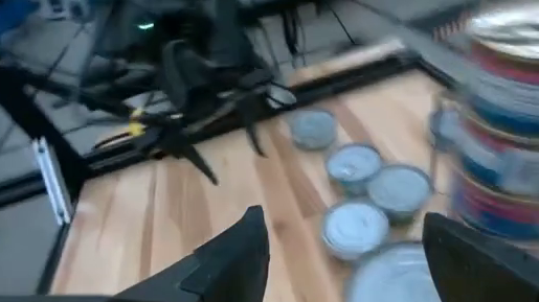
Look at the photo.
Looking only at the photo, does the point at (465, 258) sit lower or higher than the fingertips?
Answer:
The point at (465, 258) is lower in the photo.
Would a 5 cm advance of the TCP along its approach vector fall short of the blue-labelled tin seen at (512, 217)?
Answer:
Yes.
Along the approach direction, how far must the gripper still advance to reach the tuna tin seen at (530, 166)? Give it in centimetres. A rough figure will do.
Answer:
Approximately 8 cm.
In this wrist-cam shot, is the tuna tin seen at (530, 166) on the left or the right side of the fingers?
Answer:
Pretty sure it's right.
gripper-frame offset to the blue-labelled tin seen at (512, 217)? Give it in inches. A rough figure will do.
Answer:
Move 4 in right, 2 in down and 3 in forward.
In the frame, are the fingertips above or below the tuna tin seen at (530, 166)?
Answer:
The fingertips appear below the tuna tin seen at (530, 166) in the frame.
